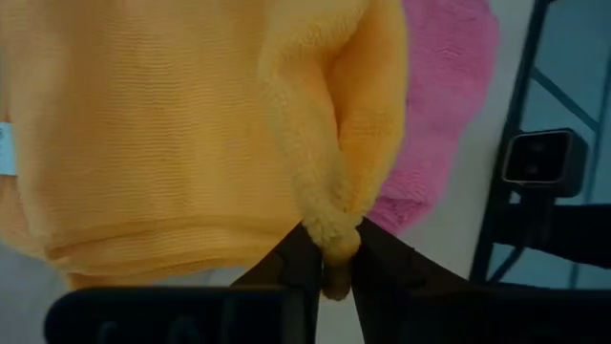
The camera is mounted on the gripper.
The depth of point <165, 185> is 5.2 inches.
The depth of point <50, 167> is 4.8 inches.
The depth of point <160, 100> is 5.2 inches.
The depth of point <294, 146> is 3.2 inches.
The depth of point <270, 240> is 5.5 inches.
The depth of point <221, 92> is 5.2 inches.
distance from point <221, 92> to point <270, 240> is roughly 2.7 inches
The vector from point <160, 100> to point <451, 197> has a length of 8.4 inches.
